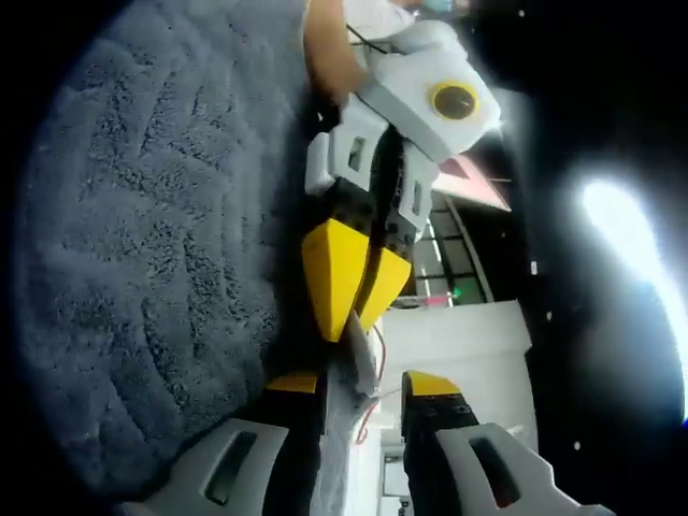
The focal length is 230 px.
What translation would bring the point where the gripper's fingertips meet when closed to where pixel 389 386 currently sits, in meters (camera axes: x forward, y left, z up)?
(2.244, -0.362, -1.322)

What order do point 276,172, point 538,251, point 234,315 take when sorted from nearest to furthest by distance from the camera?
point 234,315 < point 276,172 < point 538,251

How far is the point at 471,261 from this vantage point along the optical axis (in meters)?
3.922

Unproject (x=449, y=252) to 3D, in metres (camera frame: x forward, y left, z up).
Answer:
(4.189, -1.802, 0.306)

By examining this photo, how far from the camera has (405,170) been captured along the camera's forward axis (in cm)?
12.4

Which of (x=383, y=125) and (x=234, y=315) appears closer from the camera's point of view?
(x=234, y=315)

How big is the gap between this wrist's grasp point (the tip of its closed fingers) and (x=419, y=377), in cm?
3.4

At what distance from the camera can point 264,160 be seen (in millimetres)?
91

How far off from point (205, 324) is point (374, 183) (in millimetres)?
104

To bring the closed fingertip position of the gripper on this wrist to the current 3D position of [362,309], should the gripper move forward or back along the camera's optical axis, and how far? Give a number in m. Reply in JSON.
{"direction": "back", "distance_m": 0.028}

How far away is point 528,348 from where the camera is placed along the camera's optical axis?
6.998ft

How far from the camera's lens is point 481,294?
344.5 cm

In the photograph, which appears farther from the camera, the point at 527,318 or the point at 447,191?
the point at 527,318

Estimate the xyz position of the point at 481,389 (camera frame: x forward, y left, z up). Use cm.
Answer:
(209.9, -144.4, -142.6)

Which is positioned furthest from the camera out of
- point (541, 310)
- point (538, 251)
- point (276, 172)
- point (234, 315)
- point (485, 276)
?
point (485, 276)

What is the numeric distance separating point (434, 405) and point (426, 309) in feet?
9.253

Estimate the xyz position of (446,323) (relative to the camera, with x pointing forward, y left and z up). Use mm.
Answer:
(2563, -1081, -671)

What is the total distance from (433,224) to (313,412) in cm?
512.1

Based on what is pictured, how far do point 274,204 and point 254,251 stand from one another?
2.9 centimetres

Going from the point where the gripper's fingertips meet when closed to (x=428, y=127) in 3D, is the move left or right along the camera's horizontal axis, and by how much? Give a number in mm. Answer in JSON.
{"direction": "right", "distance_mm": 29}

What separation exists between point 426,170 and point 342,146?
0.064 m

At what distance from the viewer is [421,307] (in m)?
2.747

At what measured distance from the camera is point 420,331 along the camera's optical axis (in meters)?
2.555

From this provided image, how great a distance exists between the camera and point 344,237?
0.094 m

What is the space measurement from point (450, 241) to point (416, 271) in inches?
43.10

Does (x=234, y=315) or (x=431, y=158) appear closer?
(x=234, y=315)

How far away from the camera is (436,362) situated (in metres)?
2.378
